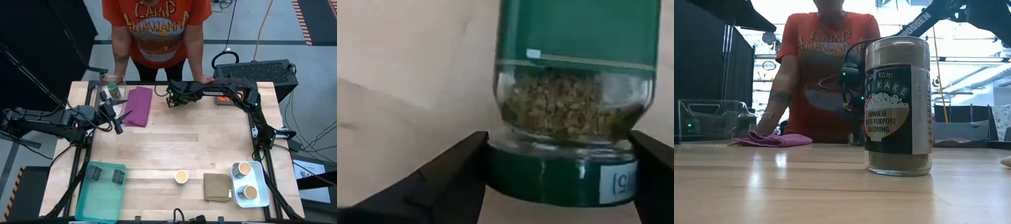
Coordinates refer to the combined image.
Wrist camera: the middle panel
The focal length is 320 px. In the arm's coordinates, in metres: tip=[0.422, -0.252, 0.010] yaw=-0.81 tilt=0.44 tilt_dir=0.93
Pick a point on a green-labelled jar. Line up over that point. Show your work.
Green-labelled jar: at (579, 58)
Going straight down, the gripper lands at: (557, 142)
Error right in the image ≈ 0.006 m
Error up in the image ≈ 0.025 m
Image right, in the arm's axes = (cos(yaw), sin(yaw)) = (cos(-0.81), sin(-0.81)) = (0.689, -0.724)
Image up, in the arm's axes = (-sin(yaw), cos(yaw)) = (0.724, 0.689)
Move = error right × image right + error up × image up = 0.006 × (0.689, -0.724) + 0.025 × (0.724, 0.689) = (0.022, 0.013) m
Target = tip + move = (0.422, -0.252) + (0.022, 0.013) = (0.444, -0.239) m
Distance to move = √(0.022² + 0.013²) = 0.026 m
Lined up already (within 0.02 m)? 0.026 ≥ 0.02, so no
